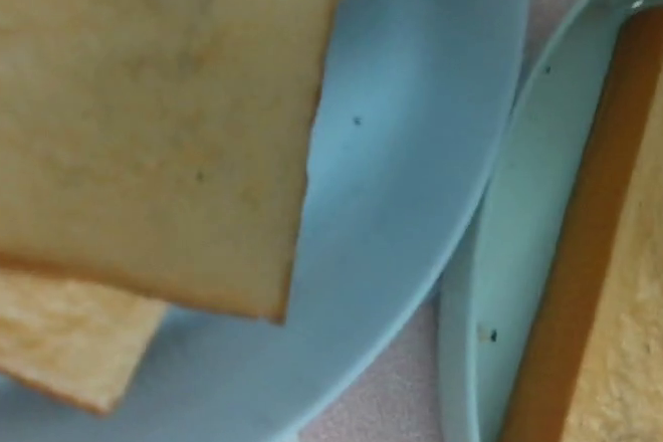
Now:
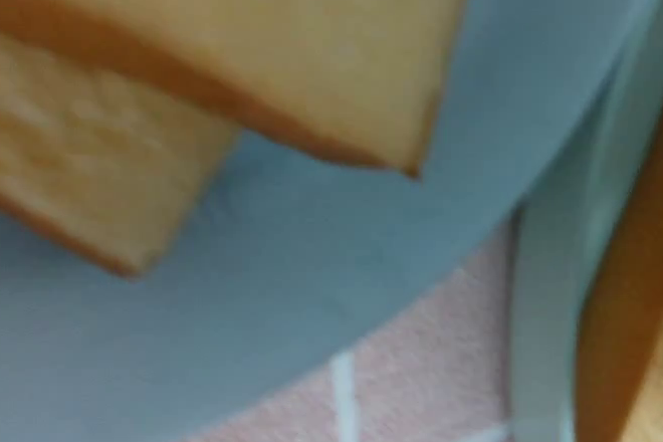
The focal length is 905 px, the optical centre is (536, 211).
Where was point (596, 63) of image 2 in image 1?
[463, 202]
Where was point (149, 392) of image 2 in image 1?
out of view
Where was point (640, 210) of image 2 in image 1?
[549, 304]
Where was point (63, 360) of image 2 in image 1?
out of view
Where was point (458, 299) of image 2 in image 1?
[395, 398]
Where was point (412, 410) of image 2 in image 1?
out of view
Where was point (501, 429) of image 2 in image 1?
out of view
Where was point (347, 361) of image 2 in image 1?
out of view
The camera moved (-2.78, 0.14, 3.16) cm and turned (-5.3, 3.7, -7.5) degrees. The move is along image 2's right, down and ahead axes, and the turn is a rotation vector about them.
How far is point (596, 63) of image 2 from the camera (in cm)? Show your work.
Match in image 1: (463, 202)
Lens distortion: small
Corrected for the turn = (463, 202) rotated by (5.3, -3.7, 7.5) degrees = (411, 104)
Shift in x = 411 − 596 = -185 px
Pixels from centre = 411 − 536 = -125 px
Depth = (focal length × move right − pixels from centre × move ahead) ÷ shift = (905 × (-2.78) − (-125) × 3.16) ÷ (-185) = (-2515.9 − (-395)) ÷ (-185) = -2120.9 ÷ (-185) = 11.5 cm
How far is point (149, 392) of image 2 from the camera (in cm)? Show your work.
Match in image 1: out of view, so can't triangulate
Depth ≈ 7.5 cm
